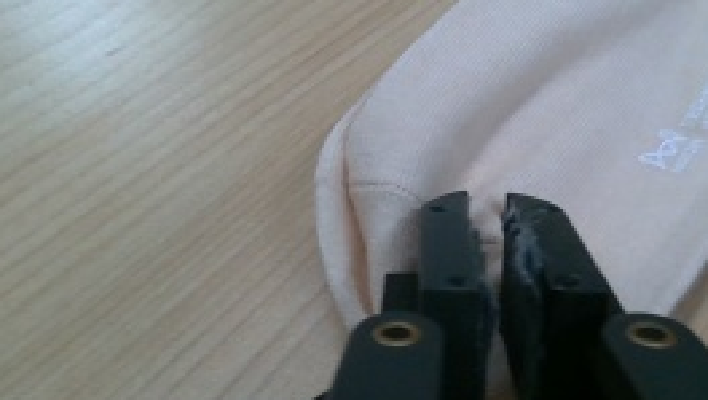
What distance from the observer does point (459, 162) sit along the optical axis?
0.105 meters

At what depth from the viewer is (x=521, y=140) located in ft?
0.375

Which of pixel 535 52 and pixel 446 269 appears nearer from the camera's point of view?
pixel 446 269

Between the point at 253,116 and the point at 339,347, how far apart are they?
0.060m

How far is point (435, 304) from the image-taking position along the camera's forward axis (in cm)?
7.4

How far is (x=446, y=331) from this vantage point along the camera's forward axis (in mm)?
73

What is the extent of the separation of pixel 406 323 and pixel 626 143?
0.241 ft

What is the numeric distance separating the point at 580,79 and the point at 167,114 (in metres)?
0.095

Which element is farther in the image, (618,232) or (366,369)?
(618,232)

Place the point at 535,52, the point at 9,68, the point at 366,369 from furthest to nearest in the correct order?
the point at 9,68 → the point at 535,52 → the point at 366,369

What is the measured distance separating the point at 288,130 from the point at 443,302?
0.245ft

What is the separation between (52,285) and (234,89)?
0.058m

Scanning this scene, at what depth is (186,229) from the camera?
12.4 cm

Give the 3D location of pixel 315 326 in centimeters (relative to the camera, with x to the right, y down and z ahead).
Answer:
(-0.7, 2.4, 11.0)

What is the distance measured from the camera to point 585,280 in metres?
0.071

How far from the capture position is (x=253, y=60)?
0.150m

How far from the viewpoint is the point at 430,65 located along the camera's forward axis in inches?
4.48

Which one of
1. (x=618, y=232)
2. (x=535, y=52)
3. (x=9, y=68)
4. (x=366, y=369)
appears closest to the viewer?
(x=366, y=369)

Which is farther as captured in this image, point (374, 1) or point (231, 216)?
point (374, 1)

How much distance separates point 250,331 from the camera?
4.35 inches

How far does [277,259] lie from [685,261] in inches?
3.06

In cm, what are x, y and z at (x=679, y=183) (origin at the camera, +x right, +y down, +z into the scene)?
(6.5, -0.3, 10.9)

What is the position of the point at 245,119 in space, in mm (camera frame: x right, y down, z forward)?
(-24, -18, 140)
